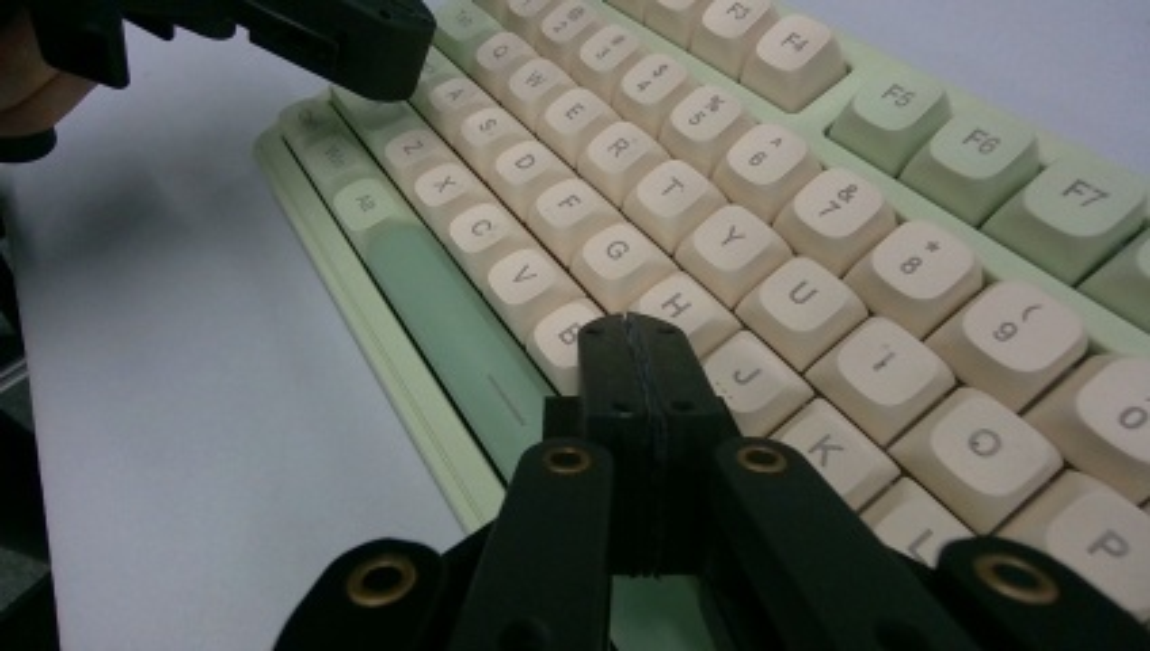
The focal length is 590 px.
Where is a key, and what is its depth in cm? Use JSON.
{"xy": [980, 457], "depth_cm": 9.1}
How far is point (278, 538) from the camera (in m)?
0.14
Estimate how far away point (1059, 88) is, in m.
0.16
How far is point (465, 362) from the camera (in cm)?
12.2
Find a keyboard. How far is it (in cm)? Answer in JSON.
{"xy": [682, 161], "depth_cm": 13.8}
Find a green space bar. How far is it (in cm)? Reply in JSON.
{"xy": [489, 375], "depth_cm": 11.9}
